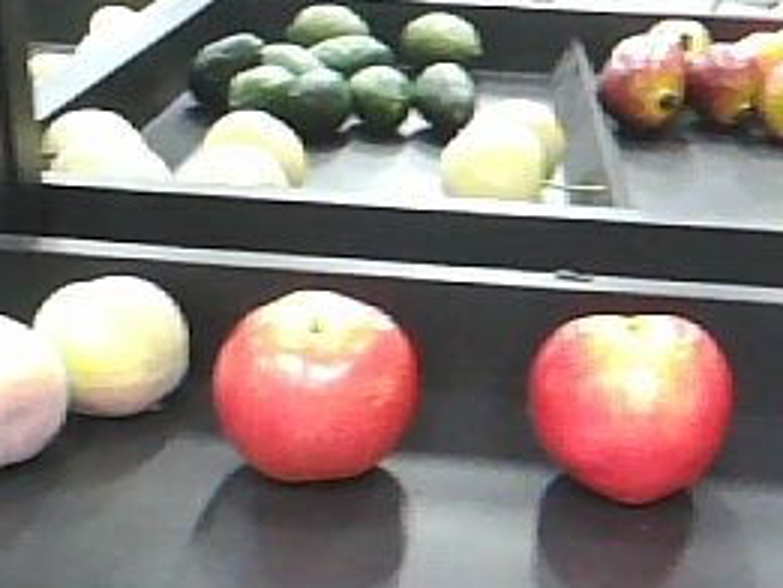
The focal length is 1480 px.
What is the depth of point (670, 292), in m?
0.806
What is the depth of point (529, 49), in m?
1.571
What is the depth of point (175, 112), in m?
1.348
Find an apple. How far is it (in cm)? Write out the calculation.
Pixel: (313, 376)
Edges: (214, 385), (418, 385)
Apparent span = 418 − 214 = 204 px
Physical span ≈ 9.9 cm
Depth = focal length × physical span ÷ apparent span = 1480 × 9.9 ÷ 204 = 71.8 cm
